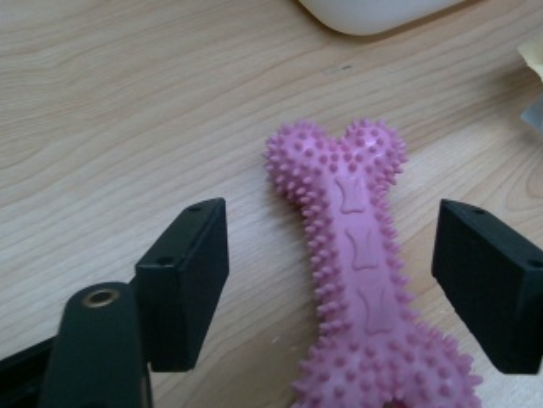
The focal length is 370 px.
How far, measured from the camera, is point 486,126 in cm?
18.4

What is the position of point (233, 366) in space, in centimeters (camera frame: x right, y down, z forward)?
(-1.4, 5.9, 13.4)

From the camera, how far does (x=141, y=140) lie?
0.576 feet

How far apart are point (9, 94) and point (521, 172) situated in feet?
0.825

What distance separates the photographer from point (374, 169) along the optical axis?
137 millimetres

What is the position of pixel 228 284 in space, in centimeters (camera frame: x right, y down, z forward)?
(-1.7, 3.2, 14.7)

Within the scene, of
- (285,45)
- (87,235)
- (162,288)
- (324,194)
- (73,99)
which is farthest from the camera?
(285,45)

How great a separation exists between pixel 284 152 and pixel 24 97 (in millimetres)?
135

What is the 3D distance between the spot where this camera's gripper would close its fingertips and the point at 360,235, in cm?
1.7

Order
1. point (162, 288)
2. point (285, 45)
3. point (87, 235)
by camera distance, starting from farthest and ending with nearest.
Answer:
1. point (285, 45)
2. point (87, 235)
3. point (162, 288)

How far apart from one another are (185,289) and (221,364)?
7.3 centimetres

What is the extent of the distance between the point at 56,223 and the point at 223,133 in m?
0.080

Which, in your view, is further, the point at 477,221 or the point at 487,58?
the point at 487,58

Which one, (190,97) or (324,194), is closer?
(324,194)

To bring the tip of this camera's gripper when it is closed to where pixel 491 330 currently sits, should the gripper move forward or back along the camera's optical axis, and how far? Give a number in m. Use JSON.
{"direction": "back", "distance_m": 0.037}

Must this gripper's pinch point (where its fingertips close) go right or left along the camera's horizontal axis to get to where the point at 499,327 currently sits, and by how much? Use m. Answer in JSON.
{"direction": "right", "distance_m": 0.030}

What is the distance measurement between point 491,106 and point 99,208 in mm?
201

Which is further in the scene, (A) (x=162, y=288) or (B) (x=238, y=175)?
(B) (x=238, y=175)

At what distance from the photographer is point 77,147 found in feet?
0.568

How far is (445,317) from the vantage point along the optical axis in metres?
0.141

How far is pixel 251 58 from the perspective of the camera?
7.90 inches

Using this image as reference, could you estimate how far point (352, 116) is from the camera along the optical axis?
18.6 centimetres

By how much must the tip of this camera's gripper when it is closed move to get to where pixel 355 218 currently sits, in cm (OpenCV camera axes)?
(1.2, -0.3, 1.4)

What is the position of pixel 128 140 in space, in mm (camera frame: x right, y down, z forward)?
(-66, -30, 175)

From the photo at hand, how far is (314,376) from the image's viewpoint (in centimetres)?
8.4

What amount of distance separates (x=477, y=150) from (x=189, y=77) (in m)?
0.152

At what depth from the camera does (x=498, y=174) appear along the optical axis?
0.562 ft
